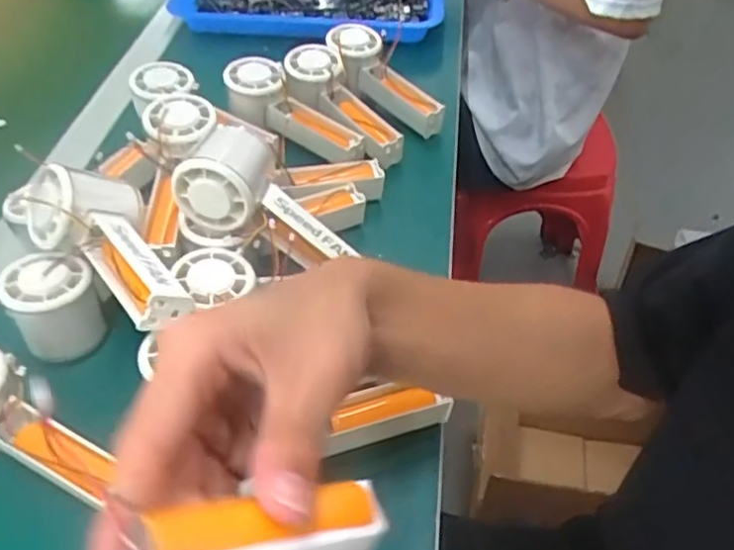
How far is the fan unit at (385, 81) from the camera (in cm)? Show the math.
Edges: (334, 26), (434, 135)
Physical size ≈ 15.1 cm
Apparent size = √((434 - 334)² + (135 - 26)²) = 148 px
Focal length ≈ 630 px
Distance = focal length × physical size / apparent size = 630 × 15.1 / 148 = 64.3 cm
